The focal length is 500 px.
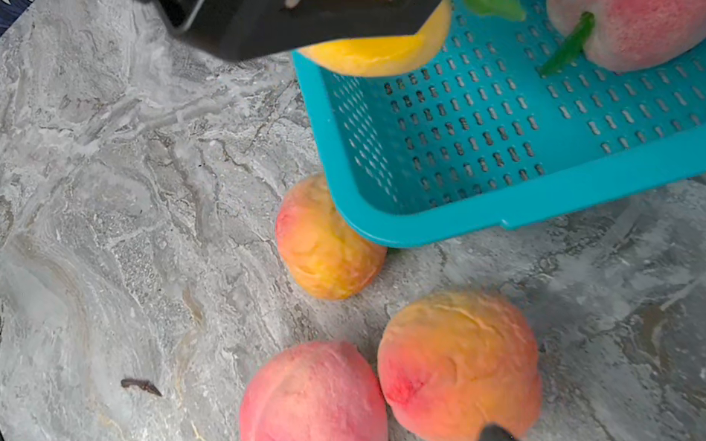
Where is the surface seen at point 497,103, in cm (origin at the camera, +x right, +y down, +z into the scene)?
(8.9, -7.3, 35.2)

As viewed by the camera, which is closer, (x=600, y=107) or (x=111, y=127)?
(x=600, y=107)

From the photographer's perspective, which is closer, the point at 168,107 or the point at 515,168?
the point at 515,168

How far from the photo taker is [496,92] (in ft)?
1.176

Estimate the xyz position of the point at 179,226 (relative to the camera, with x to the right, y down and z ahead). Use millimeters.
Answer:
(-135, 4, 368)

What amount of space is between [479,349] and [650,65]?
0.188m

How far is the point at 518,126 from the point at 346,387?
0.194m

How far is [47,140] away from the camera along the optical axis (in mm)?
426

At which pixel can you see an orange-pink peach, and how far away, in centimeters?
[459, 362], 24.1 centimeters

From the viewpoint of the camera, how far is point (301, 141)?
0.373 m

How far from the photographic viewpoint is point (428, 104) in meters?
0.360

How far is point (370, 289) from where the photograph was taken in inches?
12.96

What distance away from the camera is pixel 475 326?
0.247m

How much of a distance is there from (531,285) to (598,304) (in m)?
0.031

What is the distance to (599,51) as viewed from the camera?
32.0 cm

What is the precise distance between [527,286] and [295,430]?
15.6 centimetres

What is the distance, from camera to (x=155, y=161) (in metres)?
0.394

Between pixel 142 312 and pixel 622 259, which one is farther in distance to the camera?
pixel 142 312
